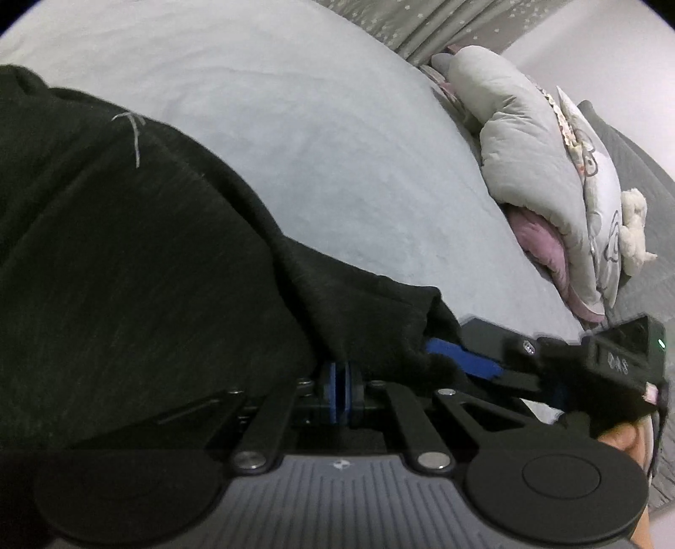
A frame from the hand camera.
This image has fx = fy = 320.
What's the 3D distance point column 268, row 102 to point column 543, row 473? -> 34 cm.
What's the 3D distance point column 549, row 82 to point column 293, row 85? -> 223 cm.
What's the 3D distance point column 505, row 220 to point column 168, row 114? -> 65 cm.
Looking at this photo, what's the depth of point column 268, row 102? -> 27 cm.
